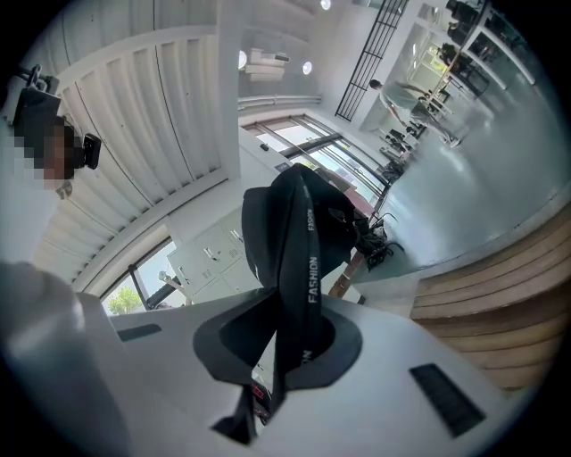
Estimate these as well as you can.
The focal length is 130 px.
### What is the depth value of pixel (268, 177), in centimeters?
228.4 cm

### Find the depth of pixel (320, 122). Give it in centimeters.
474.3 cm

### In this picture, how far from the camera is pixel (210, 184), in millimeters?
1920 mm

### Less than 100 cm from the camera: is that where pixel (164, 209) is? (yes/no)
No

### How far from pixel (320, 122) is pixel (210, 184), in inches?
210.7 in

